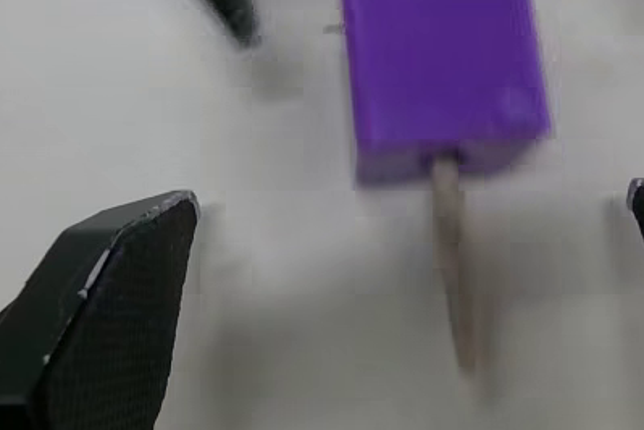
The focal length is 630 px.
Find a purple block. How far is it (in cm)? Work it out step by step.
Location: (439, 31)
Edge pixels: (350, 74), (540, 58)
Apparent size = √((540 − 350)² + (74 − 58)²) = 191 px
True size ≈ 2.8 cm
Distance = focal length × true size / apparent size = 630 × 2.8 / 191 = 9.2 cm
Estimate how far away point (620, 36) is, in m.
0.11
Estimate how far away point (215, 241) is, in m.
0.10
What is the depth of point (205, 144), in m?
0.11
